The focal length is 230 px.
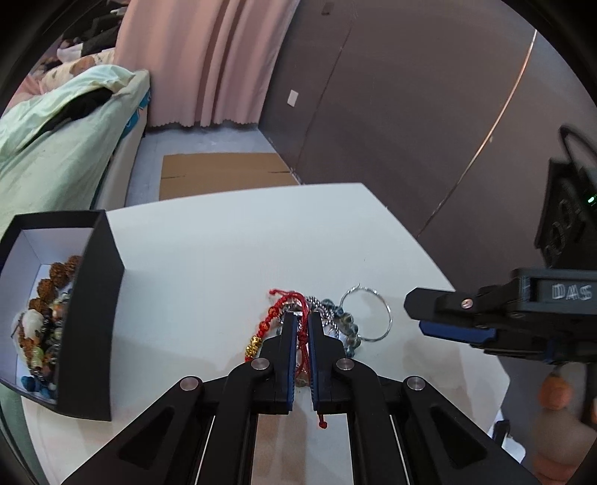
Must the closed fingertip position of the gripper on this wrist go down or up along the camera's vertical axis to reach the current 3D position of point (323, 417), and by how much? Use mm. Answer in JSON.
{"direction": "down", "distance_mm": 66}

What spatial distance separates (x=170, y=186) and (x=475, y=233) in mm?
1107

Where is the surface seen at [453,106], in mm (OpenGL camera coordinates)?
(409, 411, -409)

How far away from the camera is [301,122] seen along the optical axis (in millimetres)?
1015

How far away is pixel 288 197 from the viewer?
25.2cm

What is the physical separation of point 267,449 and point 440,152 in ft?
2.262

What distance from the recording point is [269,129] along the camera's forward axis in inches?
51.84

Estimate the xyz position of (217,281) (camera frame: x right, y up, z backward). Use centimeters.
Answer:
(-6.1, -1.7, -16.2)

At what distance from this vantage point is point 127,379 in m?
0.096

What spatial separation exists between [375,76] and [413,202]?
0.483 meters

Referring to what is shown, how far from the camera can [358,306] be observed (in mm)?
185

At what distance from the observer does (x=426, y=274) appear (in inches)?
9.36

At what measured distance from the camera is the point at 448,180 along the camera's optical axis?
49.5 centimetres

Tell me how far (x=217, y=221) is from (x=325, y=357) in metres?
0.160

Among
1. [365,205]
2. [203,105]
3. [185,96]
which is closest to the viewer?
[365,205]

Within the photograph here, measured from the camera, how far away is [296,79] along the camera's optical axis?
982 mm

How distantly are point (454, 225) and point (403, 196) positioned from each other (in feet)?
0.619

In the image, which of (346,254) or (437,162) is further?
(437,162)

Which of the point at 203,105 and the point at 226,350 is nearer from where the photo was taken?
the point at 226,350

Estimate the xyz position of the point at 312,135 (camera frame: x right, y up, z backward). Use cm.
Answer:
(5.6, 57.8, -96.7)

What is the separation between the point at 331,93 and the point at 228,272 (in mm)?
976

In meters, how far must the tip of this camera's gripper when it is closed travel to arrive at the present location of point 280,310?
0.027

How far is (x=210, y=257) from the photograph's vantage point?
0.173 metres

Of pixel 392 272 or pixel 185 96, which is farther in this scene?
pixel 185 96

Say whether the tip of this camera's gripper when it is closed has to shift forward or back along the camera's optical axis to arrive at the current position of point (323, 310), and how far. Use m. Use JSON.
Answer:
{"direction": "forward", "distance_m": 0.029}

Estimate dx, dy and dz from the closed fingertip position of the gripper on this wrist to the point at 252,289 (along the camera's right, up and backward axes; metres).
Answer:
(-0.036, 0.012, -0.037)

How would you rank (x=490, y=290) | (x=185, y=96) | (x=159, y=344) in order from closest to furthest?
(x=490, y=290), (x=159, y=344), (x=185, y=96)
